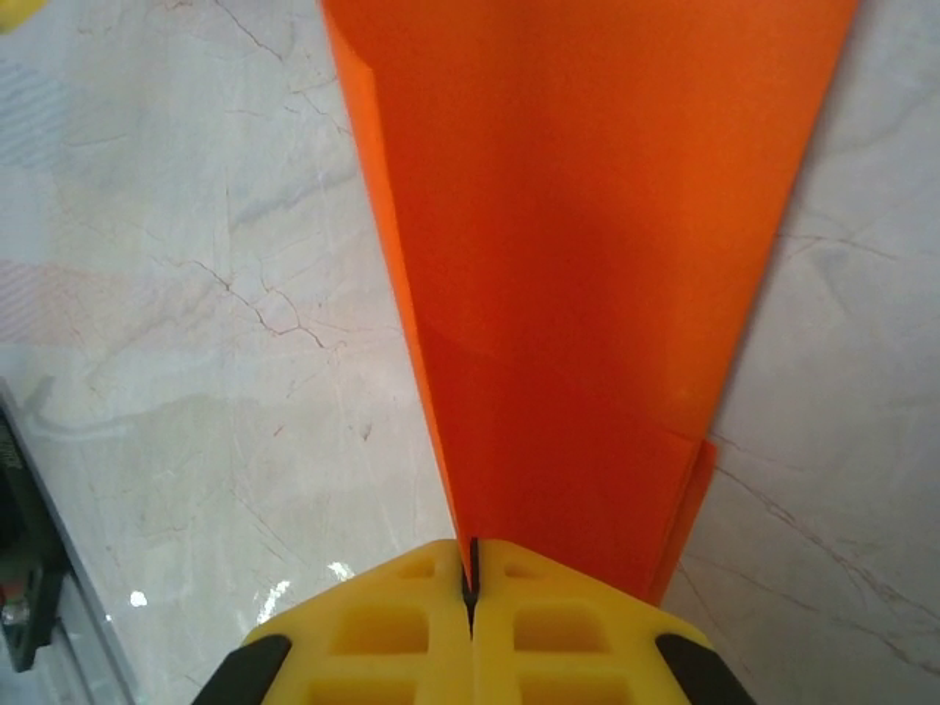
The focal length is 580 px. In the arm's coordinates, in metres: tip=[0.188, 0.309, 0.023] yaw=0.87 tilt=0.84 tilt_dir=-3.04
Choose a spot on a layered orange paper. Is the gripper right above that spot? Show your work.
Layered orange paper: at (579, 165)
Going straight down, the gripper lands at: (524, 553)
Gap right in the image ≈ 0.017 m
Gap up in the image ≈ 0.067 m
Image right, in the arm's axes = (cos(yaw), sin(yaw)) = (cos(0.87), sin(0.87)) = (0.645, 0.764)
Image up, in the arm's axes = (-sin(yaw), cos(yaw)) = (-0.764, 0.645)
Move = gap right × image right + gap up × image up = 0.017 × (0.645, 0.764) + 0.067 × (-0.764, 0.645) = (-0.040, 0.056) m
New position = tip + move = (0.188, 0.309) + (-0.040, 0.056) = (0.148, 0.365) m
Distance to move = √((-0.040)² + 0.056²) = 0.069 m
Lined up (within 0.02 m)? 0.069 ≥ 0.02, so no
